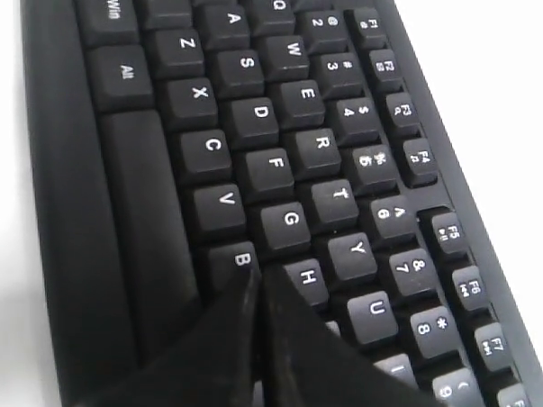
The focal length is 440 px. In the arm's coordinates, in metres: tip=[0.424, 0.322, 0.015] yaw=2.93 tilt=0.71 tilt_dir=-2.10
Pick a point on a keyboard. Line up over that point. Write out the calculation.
Keyboard: pixel (213, 137)
Spot straight below the gripper: (251, 323)
Error right in the image ≈ -0.013 m
Error up in the image ≈ 0.057 m
Image right, in the arm's axes = (cos(yaw), sin(yaw)) = (cos(2.93), sin(2.93)) = (-0.978, 0.210)
Image up, in the arm's axes = (-sin(yaw), cos(yaw)) = (-0.210, -0.978)
Move = error right * image right + error up * image up = -0.013 * (-0.978, 0.210) + 0.057 * (-0.210, -0.978) = (0.001, -0.058) m
New position = tip + move = (0.424, 0.322) + (0.001, -0.058) = (0.425, 0.264) m
Length of the move = sqrt(0.001^2 + (-0.058)^2) = 0.058 m
Lined up already (within 0.02 m)? 0.058 >= 0.02, so no
